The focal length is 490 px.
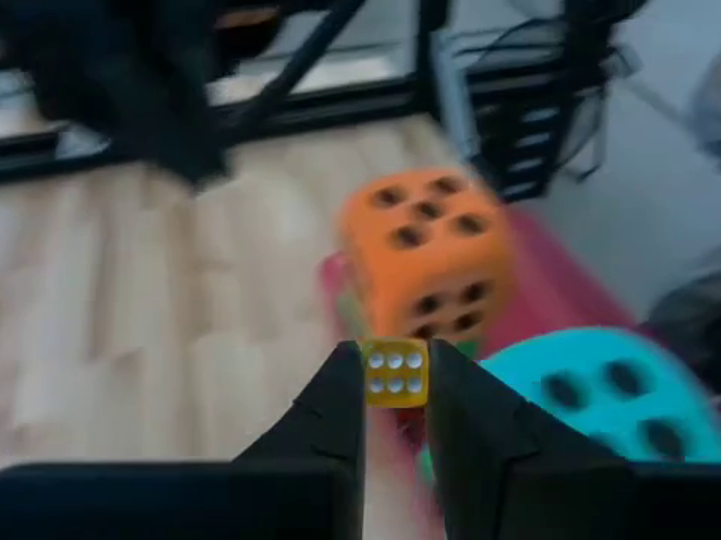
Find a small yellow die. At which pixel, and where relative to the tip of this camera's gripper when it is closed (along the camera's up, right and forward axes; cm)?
(395,372), offset (-0.1, -0.1, -1.1)

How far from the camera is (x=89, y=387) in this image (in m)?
0.36

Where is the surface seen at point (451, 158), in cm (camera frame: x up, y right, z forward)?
(13.1, 10.6, 57.2)

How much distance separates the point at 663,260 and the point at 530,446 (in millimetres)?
1775

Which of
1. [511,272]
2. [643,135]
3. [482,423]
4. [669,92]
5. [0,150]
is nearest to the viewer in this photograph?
[482,423]

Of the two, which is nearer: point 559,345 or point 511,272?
point 559,345

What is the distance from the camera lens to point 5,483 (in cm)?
3.4

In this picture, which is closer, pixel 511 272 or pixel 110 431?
pixel 511 272

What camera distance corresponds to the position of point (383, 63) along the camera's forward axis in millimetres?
721

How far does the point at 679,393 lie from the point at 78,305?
0.44 m

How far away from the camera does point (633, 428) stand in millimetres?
174

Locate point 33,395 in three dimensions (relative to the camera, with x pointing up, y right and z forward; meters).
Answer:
(-0.095, -0.248, 0.360)

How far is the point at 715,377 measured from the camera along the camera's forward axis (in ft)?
2.07

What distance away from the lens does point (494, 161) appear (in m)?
0.72

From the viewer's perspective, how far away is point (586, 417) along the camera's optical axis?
178mm

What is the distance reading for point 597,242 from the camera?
1.62 metres

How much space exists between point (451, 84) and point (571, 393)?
1.540ft

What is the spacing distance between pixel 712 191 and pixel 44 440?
2164 millimetres
